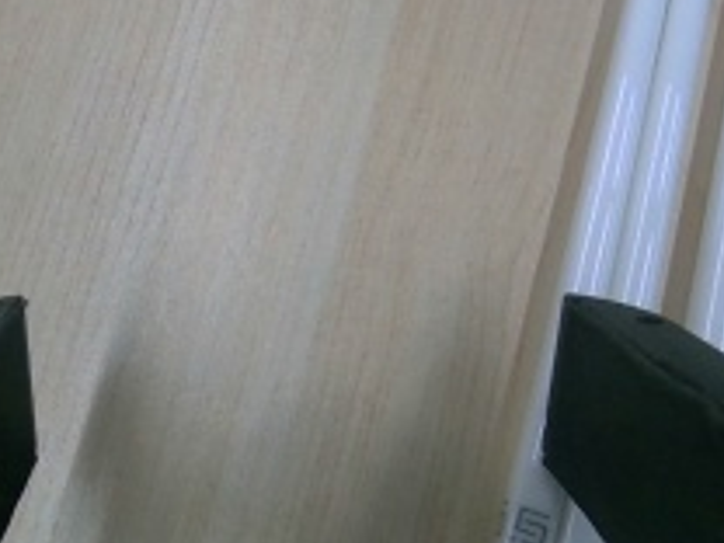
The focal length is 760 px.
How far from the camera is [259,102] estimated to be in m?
0.13

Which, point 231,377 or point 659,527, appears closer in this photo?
point 659,527

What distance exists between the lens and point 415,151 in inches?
5.10

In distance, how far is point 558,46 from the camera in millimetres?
136

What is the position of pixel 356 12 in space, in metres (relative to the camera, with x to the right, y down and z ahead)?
(-0.001, -0.045, 0.135)

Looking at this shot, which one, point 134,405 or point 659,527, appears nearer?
point 659,527

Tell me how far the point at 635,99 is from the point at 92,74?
0.09m

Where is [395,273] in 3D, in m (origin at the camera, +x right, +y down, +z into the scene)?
(0.005, 0.000, 0.124)

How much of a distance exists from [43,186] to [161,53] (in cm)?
3.1

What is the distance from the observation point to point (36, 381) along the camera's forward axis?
116mm

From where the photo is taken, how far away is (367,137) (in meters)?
0.13

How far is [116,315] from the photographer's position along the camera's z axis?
0.12 m

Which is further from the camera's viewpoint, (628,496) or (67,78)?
(67,78)

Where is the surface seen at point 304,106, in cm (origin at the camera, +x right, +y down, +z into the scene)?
(-1.0, -2.8, 13.0)

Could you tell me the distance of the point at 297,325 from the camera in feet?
0.40

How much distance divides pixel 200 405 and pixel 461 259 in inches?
1.88

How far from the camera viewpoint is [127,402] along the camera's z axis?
0.382 feet

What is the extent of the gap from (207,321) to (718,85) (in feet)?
0.30

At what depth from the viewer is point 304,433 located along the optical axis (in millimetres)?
117

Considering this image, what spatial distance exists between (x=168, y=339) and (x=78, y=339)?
0.050 feet

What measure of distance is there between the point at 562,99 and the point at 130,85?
73 mm
